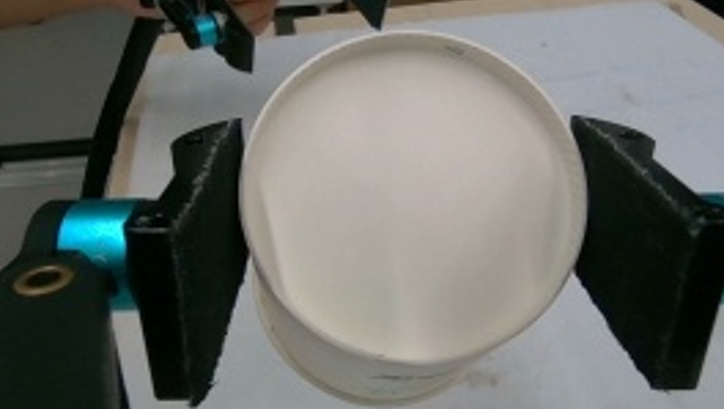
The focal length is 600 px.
**Give me the depth of the surface at (45,177). Measure in centimeters.**
131 cm

**How far away from the viewer does the surface at (349,185) sit? Measure in centimeters.**
10 cm

**5 cm — is the surface at (346,69) closer than that to the camera?**
No

**Which is closest to the camera between the surface at (209,358) and the surface at (514,393)?**
The surface at (209,358)

**Tell me how far into the scene the cup at (409,229) sits, measured from the camera. Measure in centimeters.**
10 cm

**camera distance: the surface at (15,6) less than the surface at (245,168)?**
No

**Determine the distance from the surface at (346,69) to the cup at (409,229). Measure in centimeters.**
3 cm

